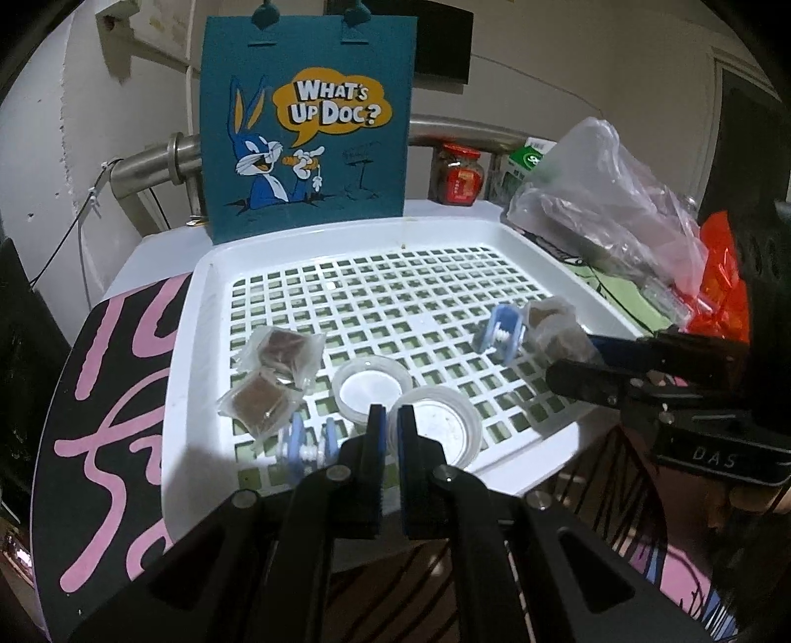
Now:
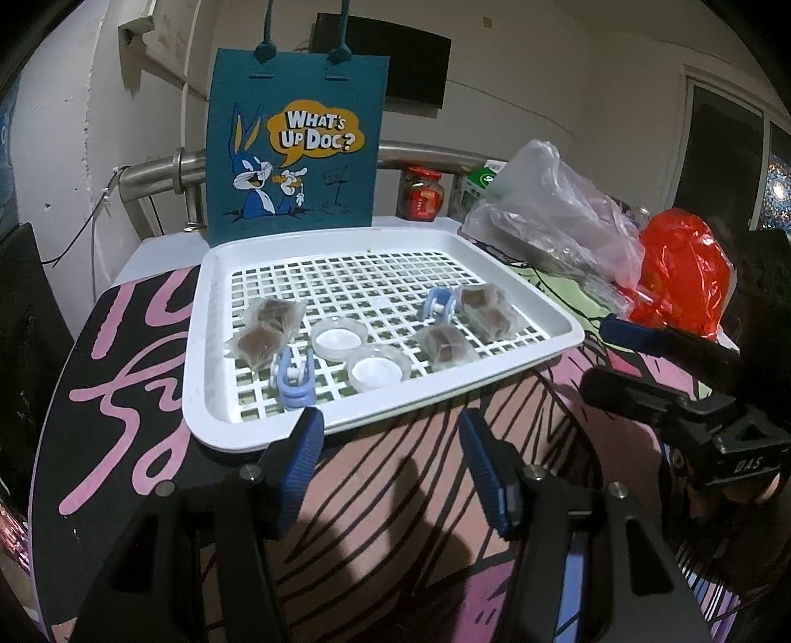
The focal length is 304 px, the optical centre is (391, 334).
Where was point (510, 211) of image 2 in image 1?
[562, 198]
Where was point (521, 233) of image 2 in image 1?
[577, 225]
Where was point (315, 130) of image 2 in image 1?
[332, 102]
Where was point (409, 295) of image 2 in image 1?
[459, 311]
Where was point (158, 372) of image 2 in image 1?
[144, 426]
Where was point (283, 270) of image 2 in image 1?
[297, 276]
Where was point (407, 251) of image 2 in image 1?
[449, 246]
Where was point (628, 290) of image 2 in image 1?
[687, 296]
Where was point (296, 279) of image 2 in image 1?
[313, 289]
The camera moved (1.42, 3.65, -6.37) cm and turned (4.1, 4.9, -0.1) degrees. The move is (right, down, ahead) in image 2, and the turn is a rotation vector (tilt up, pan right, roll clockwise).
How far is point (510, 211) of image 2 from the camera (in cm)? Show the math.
Match in image 1: (562, 198)
Lens distortion: too large to triangulate
Depth ≈ 44.4 cm
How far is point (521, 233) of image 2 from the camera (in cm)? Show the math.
Match in image 1: (577, 225)
Lens distortion: too large to triangulate
Depth ≈ 42.7 cm
